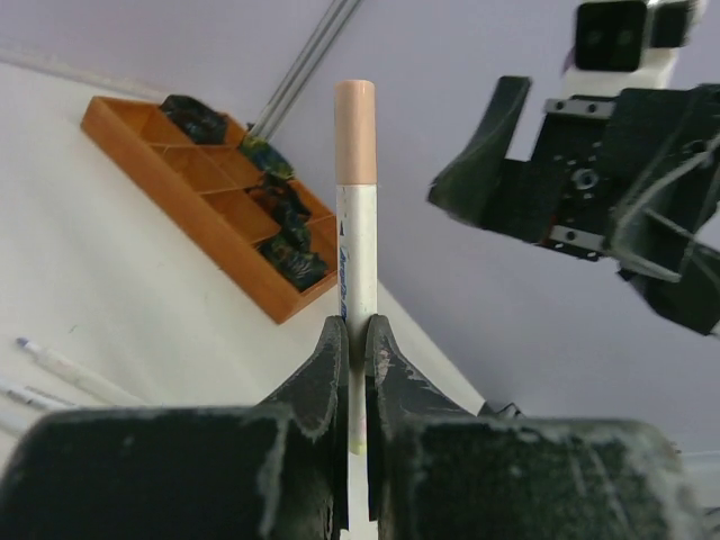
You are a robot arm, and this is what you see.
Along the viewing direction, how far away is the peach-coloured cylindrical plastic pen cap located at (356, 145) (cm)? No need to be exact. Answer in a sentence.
The estimated depth of the peach-coloured cylindrical plastic pen cap located at (356, 145) from the camera is 13 centimetres.
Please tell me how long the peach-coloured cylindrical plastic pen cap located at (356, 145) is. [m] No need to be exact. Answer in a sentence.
Measured end to end, the peach-coloured cylindrical plastic pen cap located at (356, 145) is approximately 0.03 metres.
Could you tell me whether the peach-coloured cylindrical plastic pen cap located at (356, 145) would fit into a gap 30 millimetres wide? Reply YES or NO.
YES
